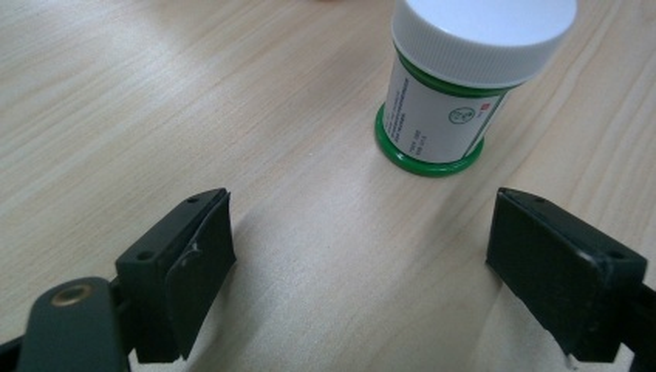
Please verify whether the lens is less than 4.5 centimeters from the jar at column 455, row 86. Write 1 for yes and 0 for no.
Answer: 0
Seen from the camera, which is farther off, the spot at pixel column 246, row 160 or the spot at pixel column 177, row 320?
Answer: The more distant is the spot at pixel column 246, row 160.
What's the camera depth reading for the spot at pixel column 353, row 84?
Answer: That's 13.8 centimeters.
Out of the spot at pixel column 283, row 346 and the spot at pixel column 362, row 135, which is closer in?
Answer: The spot at pixel column 283, row 346 is in front.
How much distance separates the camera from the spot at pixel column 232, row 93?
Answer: It's about 13.4 centimeters away.
